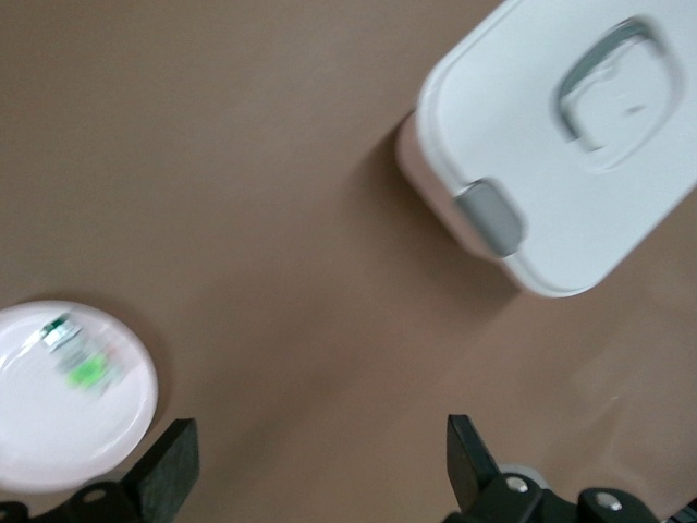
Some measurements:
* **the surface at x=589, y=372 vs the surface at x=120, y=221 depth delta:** 6.6 inches
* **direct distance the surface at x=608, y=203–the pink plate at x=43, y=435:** 23.0 inches
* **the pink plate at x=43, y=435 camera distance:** 16.6 inches
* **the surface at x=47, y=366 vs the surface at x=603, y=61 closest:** the surface at x=603, y=61
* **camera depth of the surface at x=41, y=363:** 16.4 inches
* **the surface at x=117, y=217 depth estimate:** 16.5 inches
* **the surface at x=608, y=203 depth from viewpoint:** 14.4 inches
